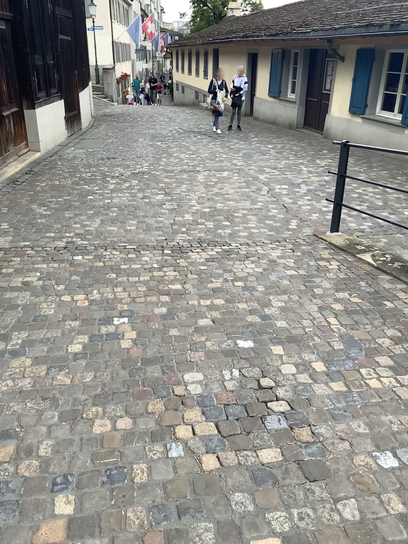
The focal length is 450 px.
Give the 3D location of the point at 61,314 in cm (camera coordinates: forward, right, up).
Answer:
(307, -96, -33)

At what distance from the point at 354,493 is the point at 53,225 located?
4.16 m

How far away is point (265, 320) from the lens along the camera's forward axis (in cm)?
305

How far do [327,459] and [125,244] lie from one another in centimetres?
308

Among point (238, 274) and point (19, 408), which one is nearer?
point (19, 408)

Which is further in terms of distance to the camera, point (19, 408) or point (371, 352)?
point (371, 352)

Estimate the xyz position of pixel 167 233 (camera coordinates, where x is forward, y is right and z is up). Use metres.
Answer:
(4.85, -0.38, 0.35)

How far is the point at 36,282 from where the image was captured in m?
3.55

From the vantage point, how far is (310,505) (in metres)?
1.66

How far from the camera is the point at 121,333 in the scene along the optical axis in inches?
113

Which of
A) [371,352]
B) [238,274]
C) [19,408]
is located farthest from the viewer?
[238,274]

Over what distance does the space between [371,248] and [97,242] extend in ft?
9.02

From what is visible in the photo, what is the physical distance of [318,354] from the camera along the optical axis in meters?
2.65

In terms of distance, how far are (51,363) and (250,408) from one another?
1143mm

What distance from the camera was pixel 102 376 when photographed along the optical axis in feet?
7.93

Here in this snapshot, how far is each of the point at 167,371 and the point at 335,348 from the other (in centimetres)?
102

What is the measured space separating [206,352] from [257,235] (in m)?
2.44

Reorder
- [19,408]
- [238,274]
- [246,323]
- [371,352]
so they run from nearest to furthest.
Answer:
[19,408] < [371,352] < [246,323] < [238,274]

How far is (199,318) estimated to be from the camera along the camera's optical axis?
307 cm

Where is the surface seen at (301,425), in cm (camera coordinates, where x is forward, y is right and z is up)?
(206, 45, -73)

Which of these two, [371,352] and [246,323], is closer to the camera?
[371,352]

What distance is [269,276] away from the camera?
3.79 metres

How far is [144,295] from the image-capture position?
3395mm
